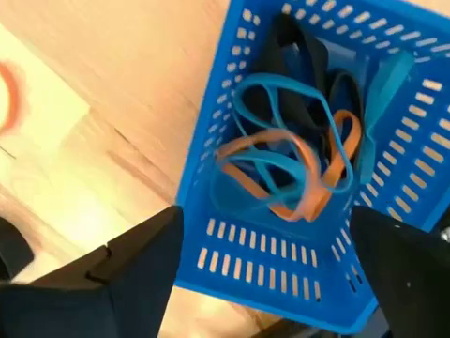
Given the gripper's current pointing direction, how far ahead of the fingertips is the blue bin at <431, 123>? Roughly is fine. 2 in or so.
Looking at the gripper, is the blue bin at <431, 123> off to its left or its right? Right.
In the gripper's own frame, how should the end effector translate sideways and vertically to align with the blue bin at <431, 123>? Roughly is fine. The gripper should go 3 in right and 1 in up.
